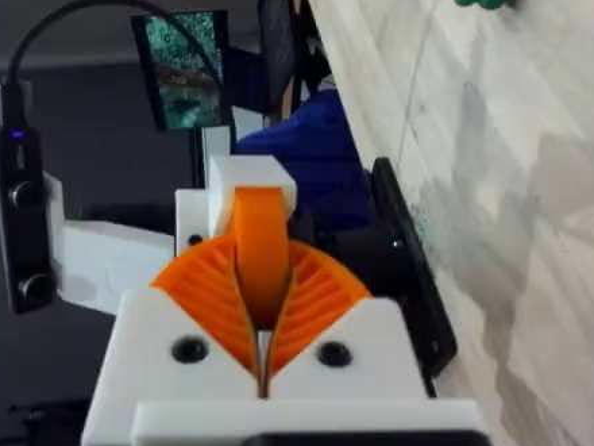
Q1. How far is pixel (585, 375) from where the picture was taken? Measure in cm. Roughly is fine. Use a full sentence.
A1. Relative to the camera, pixel (585, 375) sits at a depth of 25 cm.

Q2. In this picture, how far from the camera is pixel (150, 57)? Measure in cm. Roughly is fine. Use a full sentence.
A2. The range from the camera to pixel (150, 57) is 197 cm.

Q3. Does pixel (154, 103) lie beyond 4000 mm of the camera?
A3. no

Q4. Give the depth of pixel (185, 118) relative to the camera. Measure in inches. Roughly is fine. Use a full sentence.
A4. The z-distance from the camera to pixel (185, 118) is 88 in.

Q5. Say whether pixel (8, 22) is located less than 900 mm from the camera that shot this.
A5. no

